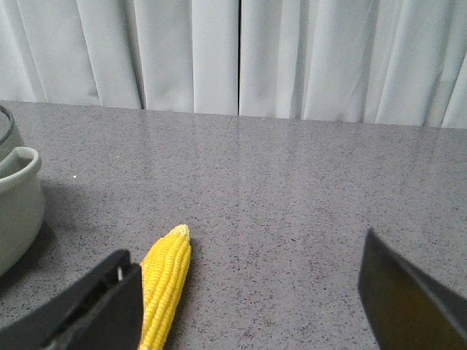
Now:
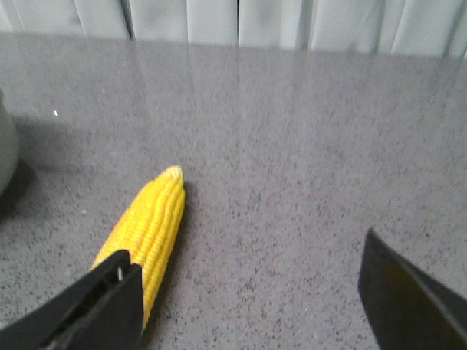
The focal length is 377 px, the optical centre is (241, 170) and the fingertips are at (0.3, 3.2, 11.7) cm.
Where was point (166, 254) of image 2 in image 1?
[174, 303]
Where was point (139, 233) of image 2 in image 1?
[152, 283]
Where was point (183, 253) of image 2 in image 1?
[188, 304]
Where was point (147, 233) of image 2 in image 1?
[159, 283]
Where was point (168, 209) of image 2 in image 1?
[176, 262]
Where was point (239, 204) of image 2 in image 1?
[239, 260]
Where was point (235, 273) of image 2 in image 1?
[236, 323]
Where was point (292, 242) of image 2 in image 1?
[287, 294]
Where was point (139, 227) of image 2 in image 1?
[152, 277]
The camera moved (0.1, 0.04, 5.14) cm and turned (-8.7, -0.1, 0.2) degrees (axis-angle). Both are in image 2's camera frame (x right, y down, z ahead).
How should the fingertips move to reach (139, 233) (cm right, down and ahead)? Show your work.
Match in image 1: (152, 283)
Lens distortion: small
With the camera's turn undone = (152, 283) rotated by (8.7, 0.1, -0.2) degrees = (156, 223)
Disparity in x = 156 - 139 = 17 px
Pixels from centre = 156 - 241 = -85 px
Depth = (focal length * move right - pixels from centre * move ahead) / disparity = (377 * 0.1 - (-85) * 5.14) / 17 = (37.7 - (-436.9)) / 17 = 474.6 / 17 = 27.9 cm
Right of the camera = (x - centre x) * depth / focal length = (139 - 241) * 27.9 / 377 = -7.5 cm
Down from the camera = (y - centre y) * depth / focal length = (233 - 170) * 27.9 / 377 = 4.7 cm
From the fingertips = (right, down, depth) - fingertips = (-7.5, 4.7, 27.9) - (0.3, 3.2, 11.7) = (-7.8, 1.5, 16.2) cm
Is that point where the fingertips would close? no
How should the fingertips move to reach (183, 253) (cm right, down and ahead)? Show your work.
Match in image 1: (188, 304)
Lens distortion: small, but the point shifts too little to triangulate reliably
Depth ≈ 32.4 cm
Right of the camera = (x - centre x) * depth / focal length = (183 - 241) * 32.4 / 377 = -5.0 cm
Down from the camera = (y - centre y) * depth / focal length = (253 - 170) * 32.4 / 377 = 7.1 cm
From the fingertips = (right, down, depth) - fingertips = (-5.0, 7.1, 32.4) - (0.3, 3.2, 11.7) = (-5.3, 3.9, 20.7) cm
Is that point where the fingertips would close? no
